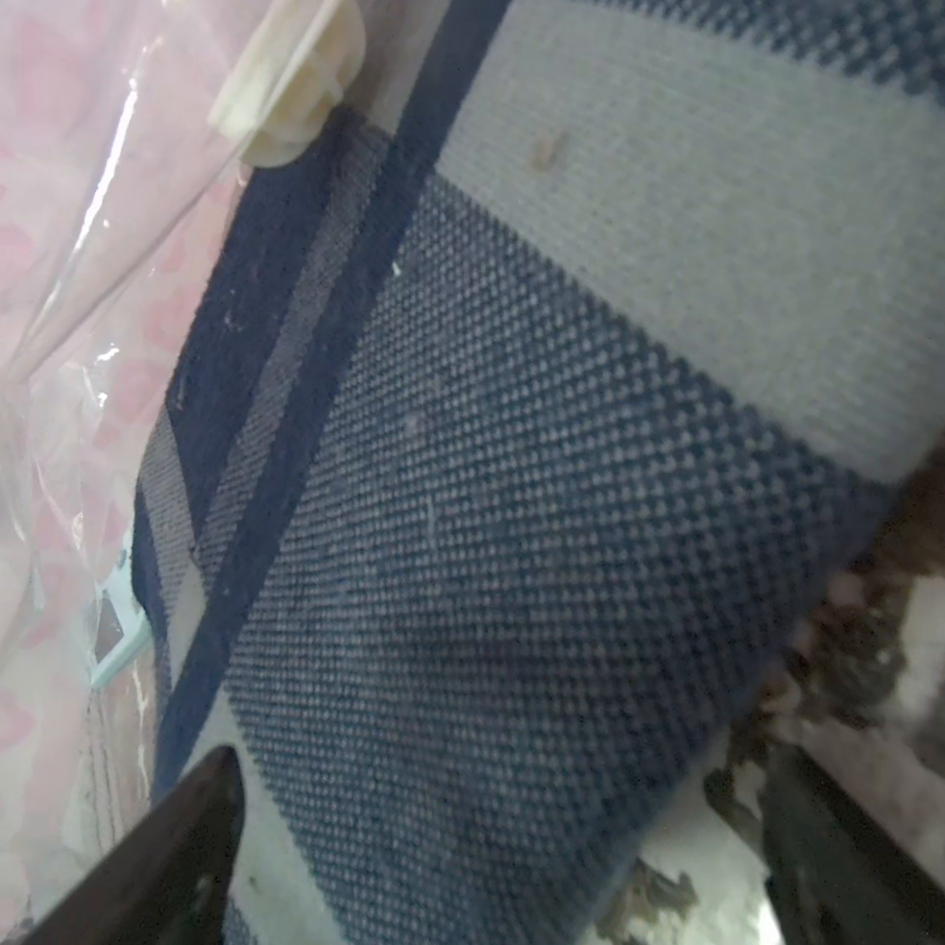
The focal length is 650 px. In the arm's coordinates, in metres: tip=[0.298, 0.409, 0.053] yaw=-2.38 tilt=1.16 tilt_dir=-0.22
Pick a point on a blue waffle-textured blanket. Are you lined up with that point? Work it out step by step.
Blue waffle-textured blanket: pixel (770, 96)
Going straight down, the gripper lands at: (671, 773)
Offset right in the picture ~ 0.058 m
Offset up in the picture ~ 0.076 m
Picture right, in the arm's axes = (cos(yaw), sin(yaw)) = (cos(-2.38), sin(-2.38)) = (-0.724, -0.690)
Picture up, in the arm's axes = (-sin(yaw), cos(yaw)) = (0.690, -0.724)
Move = offset right * picture right + offset up * picture up = 0.058 * (-0.724, -0.690) + 0.076 * (0.690, -0.724) = (0.010, -0.095) m
New position = tip + move = (0.298, 0.409) + (0.010, -0.095) = (0.308, 0.314) m
Distance to move = sqrt(0.010**2 + (-0.095)**2) = 0.096 m
Lined up (within 0.02 m)? 0.096 >= 0.02, so no
